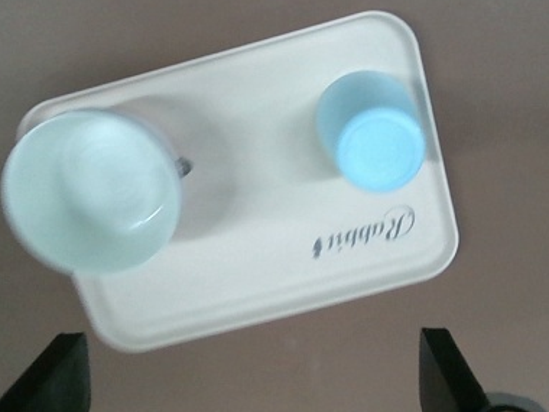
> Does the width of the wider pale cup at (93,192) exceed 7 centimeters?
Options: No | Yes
Yes
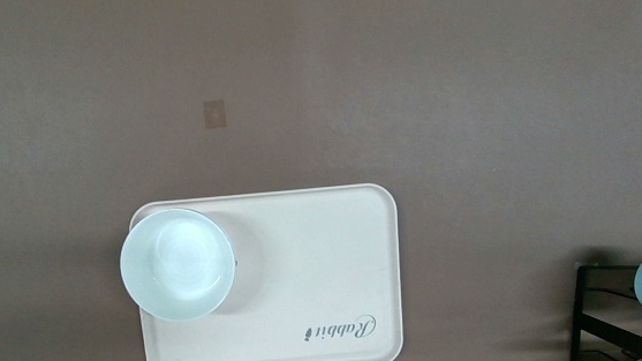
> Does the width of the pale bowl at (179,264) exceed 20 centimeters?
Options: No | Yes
No
